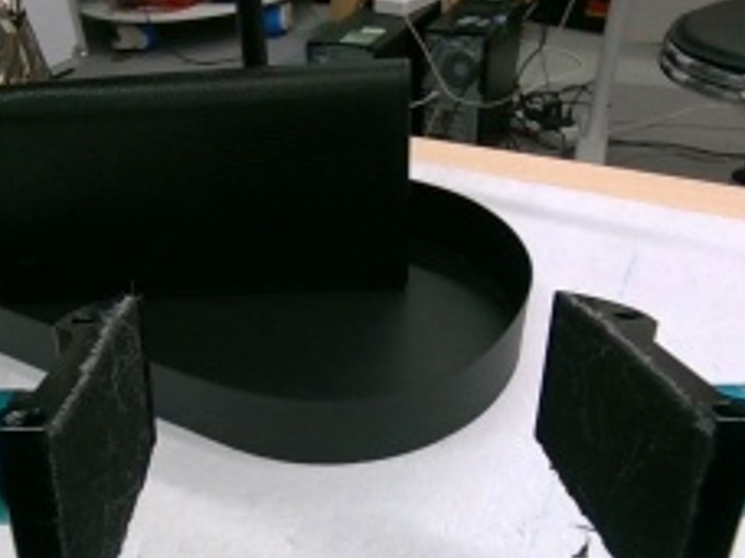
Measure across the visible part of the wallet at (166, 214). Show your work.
Actual size ≈ 9.0 cm
Endpoints: (161, 75), (169, 290)
Size in pixels = √((169 - 161)² + (290 - 75)²) = 215 px
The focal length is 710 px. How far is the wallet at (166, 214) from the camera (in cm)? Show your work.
Distance from the camera = focal length · actual size / size in pixels = 710 · 9.0 / 215 = 29.7 cm
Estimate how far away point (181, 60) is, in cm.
270.1
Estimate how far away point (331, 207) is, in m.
0.28
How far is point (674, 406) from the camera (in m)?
0.08
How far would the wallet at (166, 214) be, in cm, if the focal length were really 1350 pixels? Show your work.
Distance from the camera = focal length · actual size / size in pixels = 1350 · 9.0 / 215 = 56.5 cm
